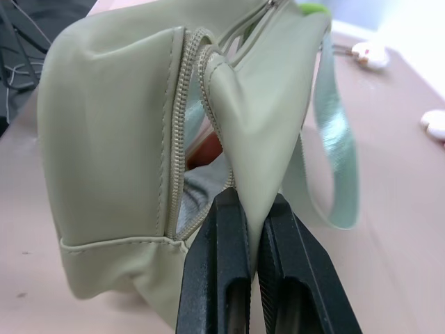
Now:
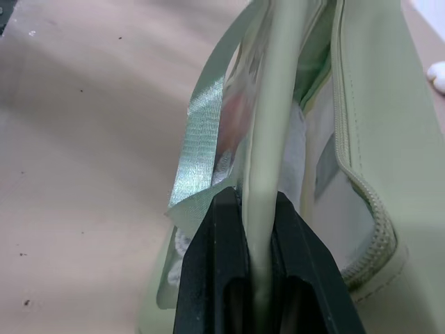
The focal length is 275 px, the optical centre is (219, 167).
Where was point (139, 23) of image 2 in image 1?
hidden
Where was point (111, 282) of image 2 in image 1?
hidden
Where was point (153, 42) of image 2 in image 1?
hidden
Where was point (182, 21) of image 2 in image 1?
hidden
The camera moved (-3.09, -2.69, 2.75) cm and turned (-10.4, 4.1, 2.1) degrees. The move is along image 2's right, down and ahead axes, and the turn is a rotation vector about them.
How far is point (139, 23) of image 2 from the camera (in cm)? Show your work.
Same point in image 1: hidden, so can't triangulate
Depth by eye ≈ 32.7 cm
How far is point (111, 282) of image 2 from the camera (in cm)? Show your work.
Same point in image 1: hidden, so can't triangulate
Depth by eye ≈ 17.2 cm
